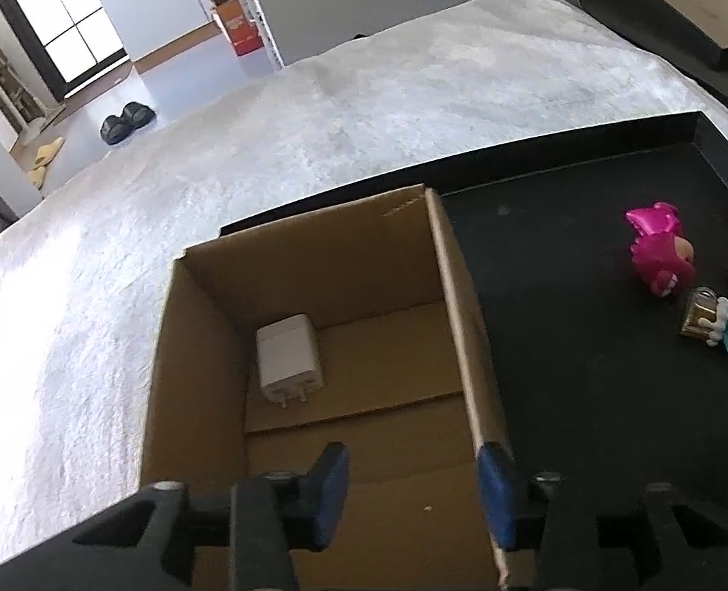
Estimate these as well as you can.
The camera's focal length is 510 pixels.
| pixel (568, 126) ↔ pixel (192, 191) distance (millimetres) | 396 |
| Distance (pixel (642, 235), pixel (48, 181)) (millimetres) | 2352 |
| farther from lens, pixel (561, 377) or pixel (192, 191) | pixel (192, 191) |
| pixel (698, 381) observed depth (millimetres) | 244 |
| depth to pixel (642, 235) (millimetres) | 292 |
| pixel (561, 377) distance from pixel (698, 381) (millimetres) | 84 |
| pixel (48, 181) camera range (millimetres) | 1934 |
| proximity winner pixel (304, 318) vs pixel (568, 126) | pixel (304, 318) |
